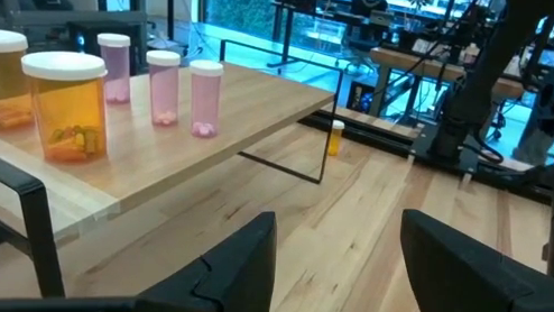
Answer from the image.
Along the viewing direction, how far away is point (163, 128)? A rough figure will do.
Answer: about 0.33m
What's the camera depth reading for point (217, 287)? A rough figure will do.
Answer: about 0.06m
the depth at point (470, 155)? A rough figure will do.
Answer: about 0.68m
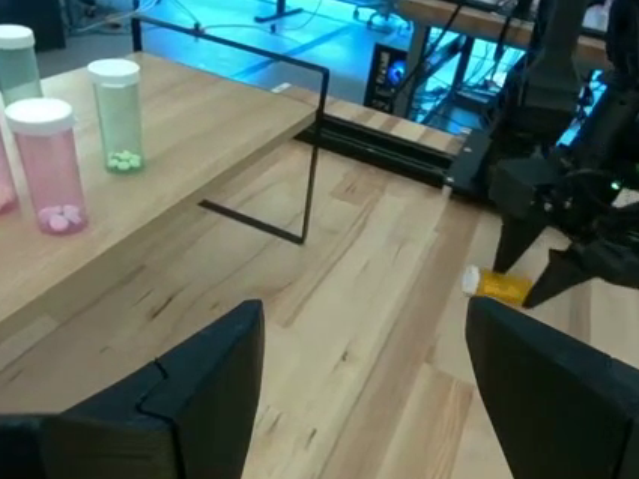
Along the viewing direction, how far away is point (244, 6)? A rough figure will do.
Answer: about 3.97m
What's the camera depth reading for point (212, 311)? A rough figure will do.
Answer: about 0.41m
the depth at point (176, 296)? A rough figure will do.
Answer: about 0.42m
